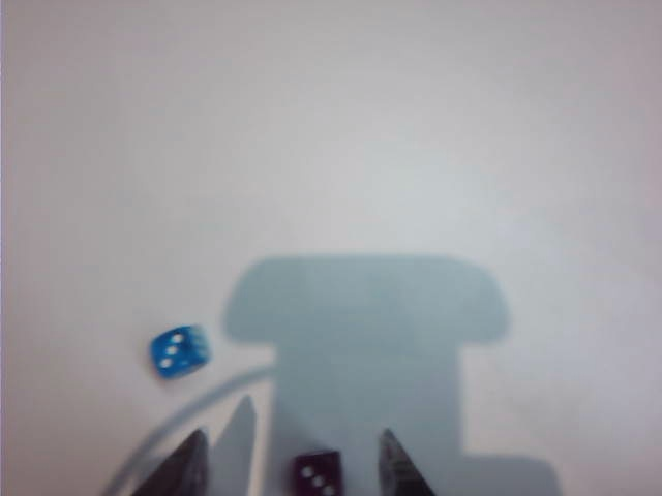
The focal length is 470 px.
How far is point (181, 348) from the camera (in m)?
0.132
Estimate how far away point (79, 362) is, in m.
0.143
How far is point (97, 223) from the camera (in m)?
0.157
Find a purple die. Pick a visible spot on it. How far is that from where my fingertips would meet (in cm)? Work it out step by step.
Where the fingertips would meet: at (293, 429), depth ≈ 9.6 cm
Purple die: at (318, 475), depth ≈ 11.9 cm
Forward = object depth - fingertip depth = 11.9 - 9.6 = 2.3 cm
Right of the fingertips ≈ 0.4 cm
Down from the fingertips ≈ 2.1 cm
Distance = √(forward² + right² + down²) = √(2.3² + 0.4² + 2.1²) = 3.1 cm
